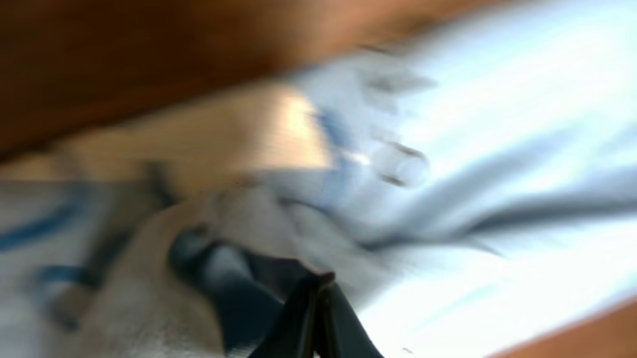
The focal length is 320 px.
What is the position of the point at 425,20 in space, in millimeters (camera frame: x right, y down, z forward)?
(29, -44, 88)

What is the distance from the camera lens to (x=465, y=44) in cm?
9.3

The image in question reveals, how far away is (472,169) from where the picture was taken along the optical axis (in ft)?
0.38

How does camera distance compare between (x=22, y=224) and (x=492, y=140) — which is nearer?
(x=22, y=224)

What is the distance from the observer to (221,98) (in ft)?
0.28

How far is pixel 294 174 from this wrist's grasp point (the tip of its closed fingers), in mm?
36

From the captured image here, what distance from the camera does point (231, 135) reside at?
90 mm

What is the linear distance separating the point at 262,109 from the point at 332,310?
0.178ft

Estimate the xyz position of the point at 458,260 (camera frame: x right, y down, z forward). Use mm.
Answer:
(61, 35, 141)

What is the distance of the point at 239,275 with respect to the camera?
107 millimetres

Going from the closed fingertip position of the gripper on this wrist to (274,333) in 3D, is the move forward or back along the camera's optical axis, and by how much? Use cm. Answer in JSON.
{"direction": "back", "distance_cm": 3.3}

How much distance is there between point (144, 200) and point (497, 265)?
0.485 feet

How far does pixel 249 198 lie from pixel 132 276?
0.147 ft

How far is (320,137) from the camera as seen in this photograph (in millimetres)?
97

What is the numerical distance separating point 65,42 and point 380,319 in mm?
151

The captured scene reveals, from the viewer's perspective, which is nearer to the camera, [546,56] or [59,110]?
[59,110]

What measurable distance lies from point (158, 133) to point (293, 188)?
0.04m

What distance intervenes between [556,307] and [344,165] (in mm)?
171

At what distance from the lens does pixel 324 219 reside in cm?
11.2

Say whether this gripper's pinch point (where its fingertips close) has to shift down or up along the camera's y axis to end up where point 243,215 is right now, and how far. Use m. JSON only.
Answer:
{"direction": "up", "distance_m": 0.023}

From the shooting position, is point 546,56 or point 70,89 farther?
point 546,56

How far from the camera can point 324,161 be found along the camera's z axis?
10.1cm

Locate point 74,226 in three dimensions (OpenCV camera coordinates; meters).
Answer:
(-0.069, 0.013, 0.090)

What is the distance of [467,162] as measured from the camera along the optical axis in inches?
4.53

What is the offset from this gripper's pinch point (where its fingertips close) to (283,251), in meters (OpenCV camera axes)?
(-0.011, -0.010, 0.014)
